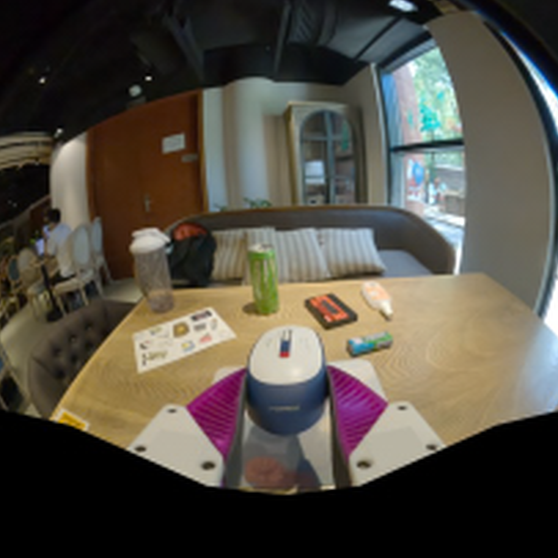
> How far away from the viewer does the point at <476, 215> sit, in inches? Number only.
39.7
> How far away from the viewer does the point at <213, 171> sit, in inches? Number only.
108.5
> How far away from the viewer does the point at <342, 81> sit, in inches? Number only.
93.0
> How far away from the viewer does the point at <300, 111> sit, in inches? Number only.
86.7
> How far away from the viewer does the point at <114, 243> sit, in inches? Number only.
116.0
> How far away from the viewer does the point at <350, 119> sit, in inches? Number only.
89.5
